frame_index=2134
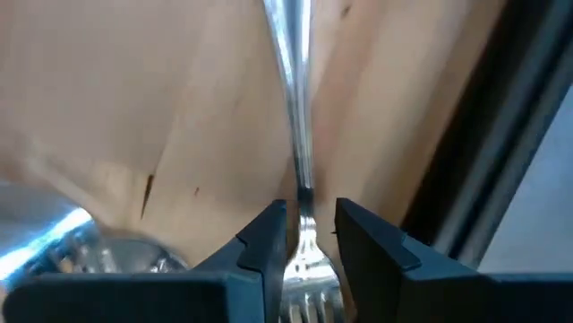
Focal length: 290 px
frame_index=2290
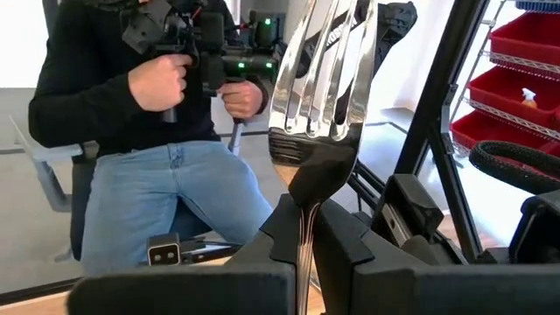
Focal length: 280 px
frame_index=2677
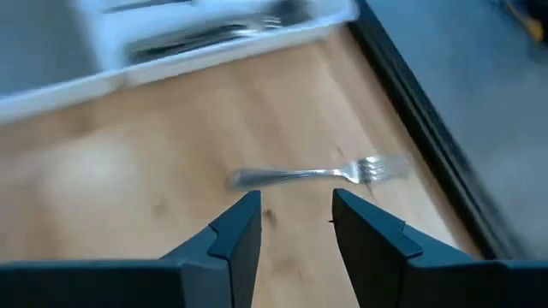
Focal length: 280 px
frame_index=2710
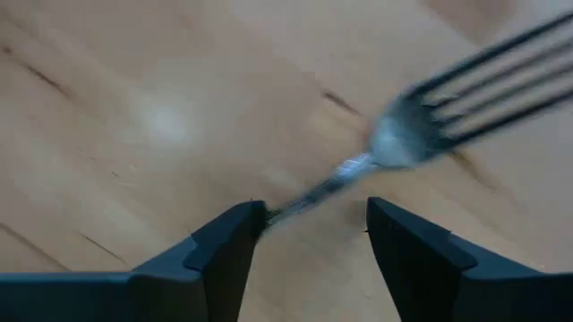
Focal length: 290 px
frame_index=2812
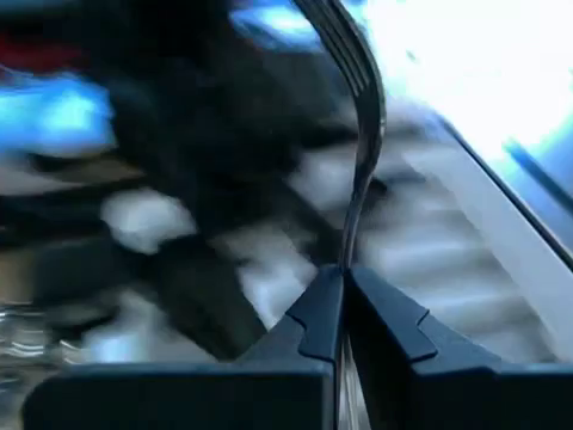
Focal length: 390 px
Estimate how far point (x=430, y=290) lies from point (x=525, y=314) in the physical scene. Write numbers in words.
eight centimetres
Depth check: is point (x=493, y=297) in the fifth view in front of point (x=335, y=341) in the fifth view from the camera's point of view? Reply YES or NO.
NO
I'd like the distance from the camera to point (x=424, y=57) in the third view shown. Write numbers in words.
one hundred fifty-four centimetres
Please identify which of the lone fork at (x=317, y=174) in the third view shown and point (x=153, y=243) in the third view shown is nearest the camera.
point (x=153, y=243) in the third view shown
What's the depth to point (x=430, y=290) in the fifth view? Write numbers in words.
thirty-three centimetres
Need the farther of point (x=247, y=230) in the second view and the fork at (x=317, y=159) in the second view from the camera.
point (x=247, y=230) in the second view
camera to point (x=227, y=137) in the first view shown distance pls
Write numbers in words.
ten centimetres
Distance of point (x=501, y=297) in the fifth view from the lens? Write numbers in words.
thirty-two centimetres
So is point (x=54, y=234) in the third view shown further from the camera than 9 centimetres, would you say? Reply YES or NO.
YES
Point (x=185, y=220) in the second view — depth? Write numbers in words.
eighty-seven centimetres
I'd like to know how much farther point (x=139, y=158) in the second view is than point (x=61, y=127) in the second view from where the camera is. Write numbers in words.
twenty-eight centimetres
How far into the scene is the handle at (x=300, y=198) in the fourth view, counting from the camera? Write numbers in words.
eleven centimetres
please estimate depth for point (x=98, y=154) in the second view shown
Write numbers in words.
eighty-eight centimetres
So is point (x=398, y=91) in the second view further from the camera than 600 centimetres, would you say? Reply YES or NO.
NO
